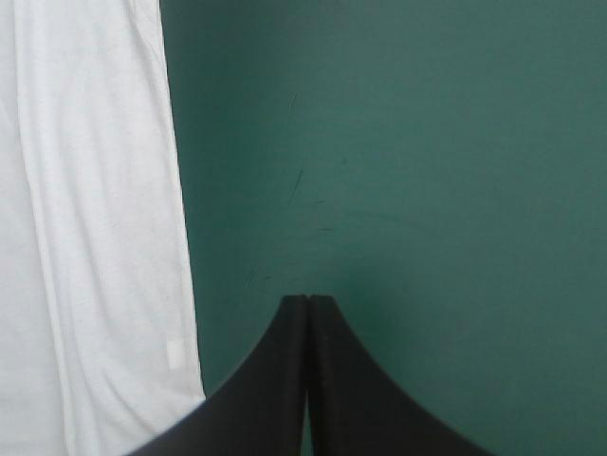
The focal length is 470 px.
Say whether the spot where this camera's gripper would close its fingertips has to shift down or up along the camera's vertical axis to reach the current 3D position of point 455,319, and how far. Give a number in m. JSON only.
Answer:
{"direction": "down", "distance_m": 0.048}

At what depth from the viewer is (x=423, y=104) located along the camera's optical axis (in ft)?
1.181

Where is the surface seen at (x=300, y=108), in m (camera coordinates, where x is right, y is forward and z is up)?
(-0.002, 0.372, 0.077)

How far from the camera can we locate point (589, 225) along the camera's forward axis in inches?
12.96

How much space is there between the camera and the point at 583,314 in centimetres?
32.1

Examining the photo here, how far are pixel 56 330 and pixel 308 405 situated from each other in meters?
0.318

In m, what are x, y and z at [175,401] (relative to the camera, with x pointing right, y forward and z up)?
(-0.092, 0.345, -0.143)

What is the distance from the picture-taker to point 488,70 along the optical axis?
35.7 centimetres

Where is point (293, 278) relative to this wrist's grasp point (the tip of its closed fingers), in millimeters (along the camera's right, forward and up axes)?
(-8, 229, -22)

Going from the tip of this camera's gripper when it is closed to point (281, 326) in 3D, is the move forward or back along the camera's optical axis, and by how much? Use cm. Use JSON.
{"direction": "back", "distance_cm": 2.3}

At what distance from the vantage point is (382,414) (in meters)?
0.069

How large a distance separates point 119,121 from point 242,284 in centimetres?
16.8

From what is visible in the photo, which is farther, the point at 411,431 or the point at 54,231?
the point at 54,231

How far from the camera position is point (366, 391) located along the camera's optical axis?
76 millimetres

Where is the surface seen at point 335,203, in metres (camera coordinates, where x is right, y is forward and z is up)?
(0.025, 0.357, 0.002)

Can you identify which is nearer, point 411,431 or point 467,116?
point 411,431

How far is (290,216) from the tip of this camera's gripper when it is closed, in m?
0.239

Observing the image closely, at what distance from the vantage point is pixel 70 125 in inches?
15.26

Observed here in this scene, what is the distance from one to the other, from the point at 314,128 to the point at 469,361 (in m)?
0.203

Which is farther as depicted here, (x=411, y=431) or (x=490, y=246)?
(x=490, y=246)

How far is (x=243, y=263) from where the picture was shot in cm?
35.8

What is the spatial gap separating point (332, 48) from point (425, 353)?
0.796 feet

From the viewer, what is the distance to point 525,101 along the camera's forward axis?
34.9 centimetres

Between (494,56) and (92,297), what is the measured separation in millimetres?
357

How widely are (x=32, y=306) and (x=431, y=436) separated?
0.383 m
